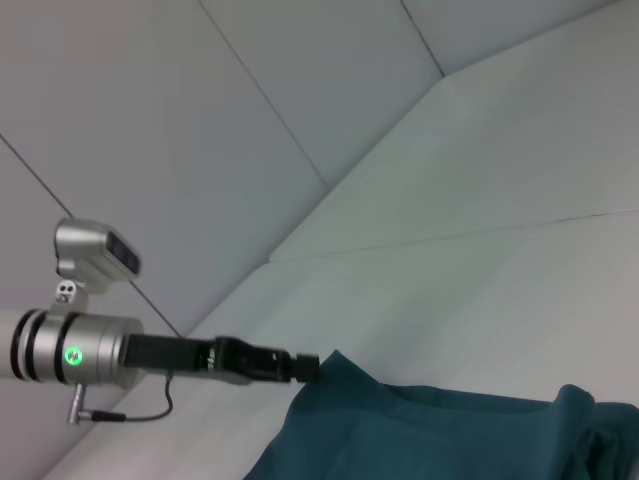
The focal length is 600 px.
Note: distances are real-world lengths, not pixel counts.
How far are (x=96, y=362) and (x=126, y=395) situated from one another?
0.468 m

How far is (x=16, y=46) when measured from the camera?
0.849 m

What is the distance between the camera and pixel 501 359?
441mm

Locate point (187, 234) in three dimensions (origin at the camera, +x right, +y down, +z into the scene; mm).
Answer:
(-222, -13, 973)

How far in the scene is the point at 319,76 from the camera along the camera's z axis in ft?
3.630

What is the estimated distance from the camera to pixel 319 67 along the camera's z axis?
1.107 m

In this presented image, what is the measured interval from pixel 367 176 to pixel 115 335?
0.649 m

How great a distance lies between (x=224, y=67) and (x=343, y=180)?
0.950 feet

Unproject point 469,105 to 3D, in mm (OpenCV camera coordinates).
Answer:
(242, -230, 1020)

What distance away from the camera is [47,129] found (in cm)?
87.0

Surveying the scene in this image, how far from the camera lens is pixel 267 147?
1053 millimetres

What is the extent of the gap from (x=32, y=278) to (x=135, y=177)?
0.676 ft

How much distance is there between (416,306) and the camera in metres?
0.580

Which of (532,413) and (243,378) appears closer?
(532,413)

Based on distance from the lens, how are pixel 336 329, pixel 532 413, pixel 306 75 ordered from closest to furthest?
1. pixel 532 413
2. pixel 336 329
3. pixel 306 75

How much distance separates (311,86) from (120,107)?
13.51 inches

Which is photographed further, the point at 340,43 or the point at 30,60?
the point at 340,43

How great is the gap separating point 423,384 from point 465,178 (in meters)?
0.367

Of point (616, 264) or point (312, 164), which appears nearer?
point (616, 264)

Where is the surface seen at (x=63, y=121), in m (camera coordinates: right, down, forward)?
(-0.378, -0.174, 0.881)

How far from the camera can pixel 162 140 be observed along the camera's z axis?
95.5 centimetres

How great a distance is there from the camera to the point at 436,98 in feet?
3.902

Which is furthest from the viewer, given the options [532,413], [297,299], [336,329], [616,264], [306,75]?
[306,75]
